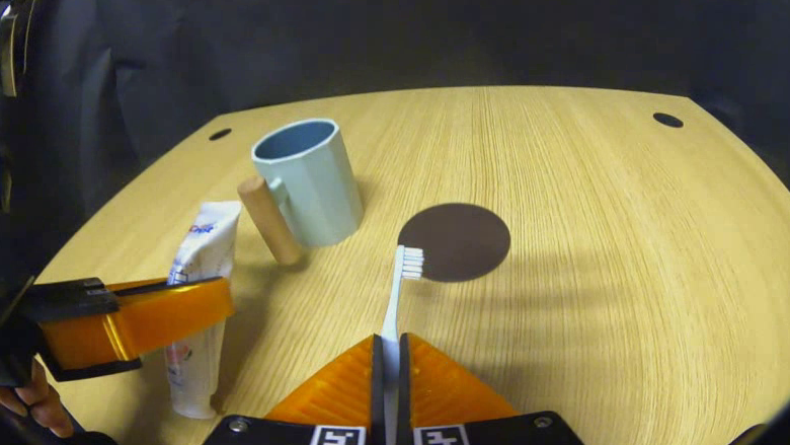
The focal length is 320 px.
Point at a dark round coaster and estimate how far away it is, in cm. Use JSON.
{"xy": [456, 241], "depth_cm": 26.5}
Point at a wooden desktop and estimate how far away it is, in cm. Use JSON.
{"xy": [627, 273], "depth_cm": 19.5}
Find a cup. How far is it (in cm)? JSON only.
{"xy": [309, 182], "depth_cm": 24.5}
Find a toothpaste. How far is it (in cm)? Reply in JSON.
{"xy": [199, 365], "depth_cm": 15.2}
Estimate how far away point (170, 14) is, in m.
0.520
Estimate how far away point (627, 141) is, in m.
0.328
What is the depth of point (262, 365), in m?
0.200
